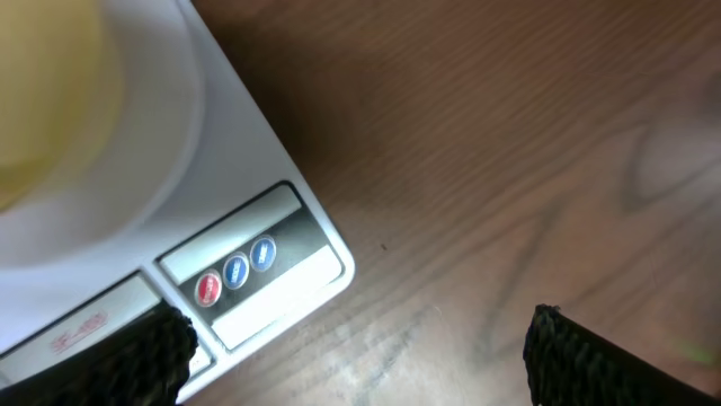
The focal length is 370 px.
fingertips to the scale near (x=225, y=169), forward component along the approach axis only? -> The scale near (x=225, y=169) is 7.9cm ahead.
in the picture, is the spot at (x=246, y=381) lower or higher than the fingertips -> The spot at (x=246, y=381) is lower in the picture.
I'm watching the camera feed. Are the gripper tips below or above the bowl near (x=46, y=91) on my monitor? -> In the shot, the gripper tips are below the bowl near (x=46, y=91).
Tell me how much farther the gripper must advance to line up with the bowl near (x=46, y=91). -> Approximately 6.1cm.
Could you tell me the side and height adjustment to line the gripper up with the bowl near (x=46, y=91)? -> 11.1cm left and 5.1cm up in the gripper's frame.
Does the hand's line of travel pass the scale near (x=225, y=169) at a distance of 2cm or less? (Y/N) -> N
